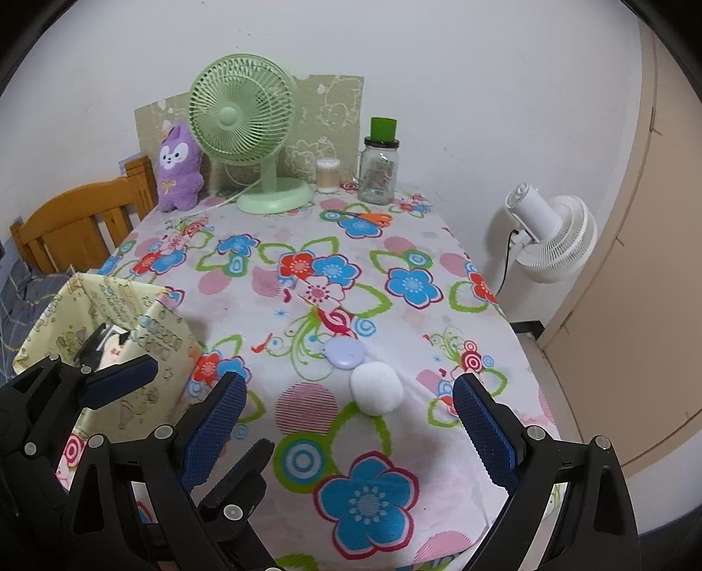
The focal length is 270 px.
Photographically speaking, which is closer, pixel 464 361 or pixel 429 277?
pixel 464 361

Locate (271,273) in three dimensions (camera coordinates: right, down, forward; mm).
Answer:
(-108, -38, 369)

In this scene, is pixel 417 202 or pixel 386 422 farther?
pixel 417 202

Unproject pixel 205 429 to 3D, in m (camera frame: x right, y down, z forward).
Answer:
(-0.047, 0.042, 0.072)

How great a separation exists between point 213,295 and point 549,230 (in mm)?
761

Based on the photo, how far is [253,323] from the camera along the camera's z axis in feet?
0.994

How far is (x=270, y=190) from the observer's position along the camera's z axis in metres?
0.531

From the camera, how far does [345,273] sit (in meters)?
0.375

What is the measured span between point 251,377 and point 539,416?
31.2cm

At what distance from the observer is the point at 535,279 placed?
0.617 metres

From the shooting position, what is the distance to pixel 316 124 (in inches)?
21.07

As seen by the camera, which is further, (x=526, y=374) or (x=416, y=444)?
(x=526, y=374)

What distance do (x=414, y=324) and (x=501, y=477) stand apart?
256 millimetres

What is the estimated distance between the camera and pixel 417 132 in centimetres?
56.2

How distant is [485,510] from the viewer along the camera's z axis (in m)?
0.160

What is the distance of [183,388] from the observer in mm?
230

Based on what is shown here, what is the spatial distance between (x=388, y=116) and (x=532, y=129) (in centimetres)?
43.4
